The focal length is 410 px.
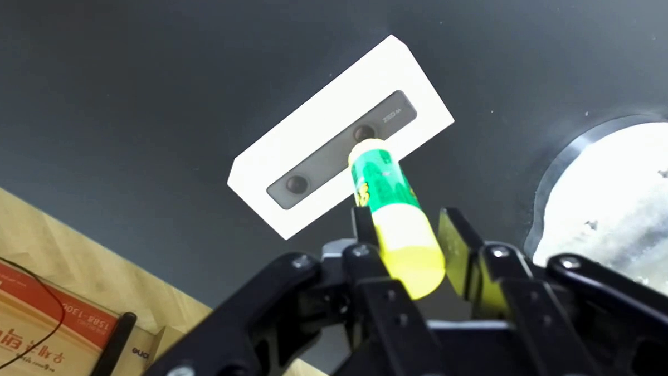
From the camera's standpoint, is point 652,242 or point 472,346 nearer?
point 472,346

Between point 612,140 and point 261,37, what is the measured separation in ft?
0.937

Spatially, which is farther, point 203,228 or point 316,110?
point 203,228

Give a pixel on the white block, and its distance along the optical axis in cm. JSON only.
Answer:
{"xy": [316, 125], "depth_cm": 28.8}

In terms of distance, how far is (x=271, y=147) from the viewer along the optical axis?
1.007 ft

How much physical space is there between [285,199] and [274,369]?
7.95 inches

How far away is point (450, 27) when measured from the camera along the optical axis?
0.976 ft

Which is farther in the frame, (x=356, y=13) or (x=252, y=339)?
(x=356, y=13)

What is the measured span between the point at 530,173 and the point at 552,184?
0.020m

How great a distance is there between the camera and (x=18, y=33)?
0.920 feet

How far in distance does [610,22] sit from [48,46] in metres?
0.405

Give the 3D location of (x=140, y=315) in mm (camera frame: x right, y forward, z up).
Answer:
(-655, 1383, -431)

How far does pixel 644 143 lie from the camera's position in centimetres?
33.0

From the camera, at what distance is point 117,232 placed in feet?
1.171

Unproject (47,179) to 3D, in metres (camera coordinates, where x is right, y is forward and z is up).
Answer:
(-0.231, 0.330, 0.007)

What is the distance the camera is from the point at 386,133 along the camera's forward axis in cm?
28.2

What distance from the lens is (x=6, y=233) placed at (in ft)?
3.907

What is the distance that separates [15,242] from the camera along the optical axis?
1208mm
